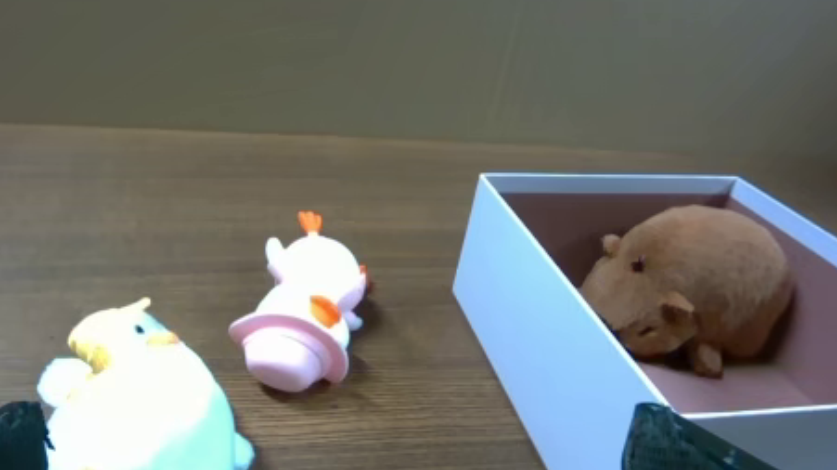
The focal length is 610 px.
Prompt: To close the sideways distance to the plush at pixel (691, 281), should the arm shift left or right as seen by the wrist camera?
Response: right

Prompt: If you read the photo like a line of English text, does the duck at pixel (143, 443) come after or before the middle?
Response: before

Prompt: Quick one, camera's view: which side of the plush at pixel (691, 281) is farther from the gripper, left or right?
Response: right

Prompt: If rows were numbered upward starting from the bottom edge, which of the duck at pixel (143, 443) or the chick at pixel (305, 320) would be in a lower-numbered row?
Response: the duck

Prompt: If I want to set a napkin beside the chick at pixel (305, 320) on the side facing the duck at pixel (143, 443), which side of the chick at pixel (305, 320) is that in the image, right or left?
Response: left

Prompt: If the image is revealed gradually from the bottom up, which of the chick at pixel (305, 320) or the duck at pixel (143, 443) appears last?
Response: the chick

